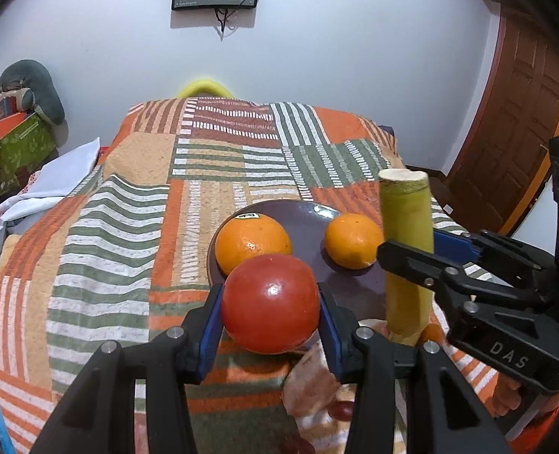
<question>At what distance from the camera does pixel (x=238, y=295) appear in centimetres?</question>
<answer>9 cm</answer>
<question>For the log: distance between pixel (x=137, y=138) and pixel (x=238, y=295) in centimetres?</question>
<answer>38 cm</answer>
<question>Please compute the straight-line distance between pixel (x=206, y=172) and pixel (x=75, y=184). I need it in centimetres.</question>
<answer>39 cm</answer>
<question>In three-dimensional space, how far apart are pixel (x=316, y=371) and pixel (x=177, y=139) in centimetres?</question>
<answer>39 cm</answer>
